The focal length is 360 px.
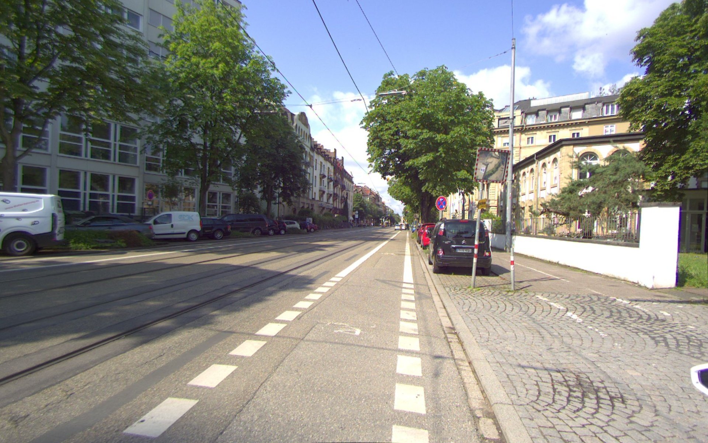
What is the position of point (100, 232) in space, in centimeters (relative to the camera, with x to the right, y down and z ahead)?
(-1039, 31, 1470)

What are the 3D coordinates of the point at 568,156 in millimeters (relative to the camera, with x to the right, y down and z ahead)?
(16232, -4960, 27866)

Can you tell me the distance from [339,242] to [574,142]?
21300 millimetres

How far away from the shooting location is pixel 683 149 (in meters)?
17.7

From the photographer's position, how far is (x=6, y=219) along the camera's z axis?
1103cm

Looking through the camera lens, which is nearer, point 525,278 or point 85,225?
point 525,278

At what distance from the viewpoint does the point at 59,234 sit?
11736 mm

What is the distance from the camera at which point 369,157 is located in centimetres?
4071

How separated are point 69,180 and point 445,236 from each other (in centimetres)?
2653

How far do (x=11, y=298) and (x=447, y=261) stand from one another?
9.68m

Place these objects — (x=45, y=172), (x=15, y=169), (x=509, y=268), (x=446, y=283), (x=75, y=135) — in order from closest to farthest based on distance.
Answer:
(x=446, y=283)
(x=509, y=268)
(x=15, y=169)
(x=45, y=172)
(x=75, y=135)

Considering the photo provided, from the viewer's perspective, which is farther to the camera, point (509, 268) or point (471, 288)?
point (509, 268)

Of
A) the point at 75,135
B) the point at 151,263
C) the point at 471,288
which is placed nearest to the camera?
the point at 471,288

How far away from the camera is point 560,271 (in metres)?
10.1

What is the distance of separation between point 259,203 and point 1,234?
131 ft

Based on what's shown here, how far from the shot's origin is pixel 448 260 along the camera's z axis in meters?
11.2

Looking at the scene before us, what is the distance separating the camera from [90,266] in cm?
826

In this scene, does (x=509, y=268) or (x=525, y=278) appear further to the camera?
(x=509, y=268)

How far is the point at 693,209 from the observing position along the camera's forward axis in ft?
78.2

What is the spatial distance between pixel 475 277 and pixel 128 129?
24940mm

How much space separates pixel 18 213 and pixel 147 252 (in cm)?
411

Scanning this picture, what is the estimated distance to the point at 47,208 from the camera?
38.0 ft

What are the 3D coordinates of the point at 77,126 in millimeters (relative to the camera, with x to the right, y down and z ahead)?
(-19285, -6488, 25038)
